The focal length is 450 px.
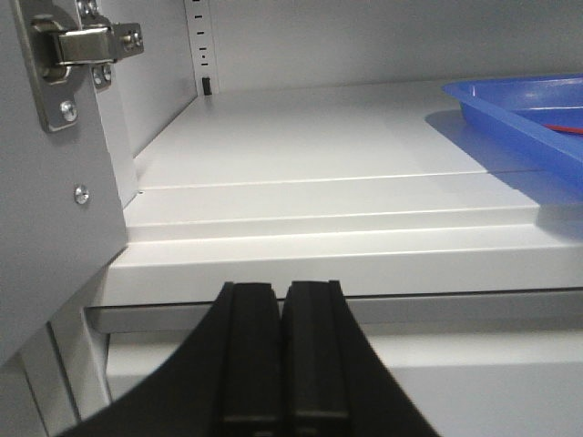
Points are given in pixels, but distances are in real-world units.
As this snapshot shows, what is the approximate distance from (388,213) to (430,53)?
0.43 m

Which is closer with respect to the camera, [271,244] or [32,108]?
[32,108]

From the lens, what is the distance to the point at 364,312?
0.22 metres

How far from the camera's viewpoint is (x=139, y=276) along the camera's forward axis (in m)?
0.22

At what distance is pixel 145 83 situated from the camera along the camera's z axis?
39.4 centimetres

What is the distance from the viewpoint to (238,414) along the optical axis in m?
0.07

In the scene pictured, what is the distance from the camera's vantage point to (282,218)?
0.773 feet

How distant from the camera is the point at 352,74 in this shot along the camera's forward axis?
60.3cm

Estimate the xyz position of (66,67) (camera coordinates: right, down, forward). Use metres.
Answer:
(-0.087, -0.053, 0.182)

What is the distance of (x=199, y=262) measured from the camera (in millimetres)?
215

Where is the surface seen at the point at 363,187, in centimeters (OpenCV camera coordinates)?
(4.9, -0.7, 27.0)

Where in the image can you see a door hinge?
(77,46)

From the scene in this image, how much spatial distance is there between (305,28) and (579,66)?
0.36 metres

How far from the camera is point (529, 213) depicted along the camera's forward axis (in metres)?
0.23

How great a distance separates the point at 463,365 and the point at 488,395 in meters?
0.02

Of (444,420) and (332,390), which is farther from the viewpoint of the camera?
(444,420)

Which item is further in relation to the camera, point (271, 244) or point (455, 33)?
point (455, 33)

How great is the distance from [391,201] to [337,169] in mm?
61
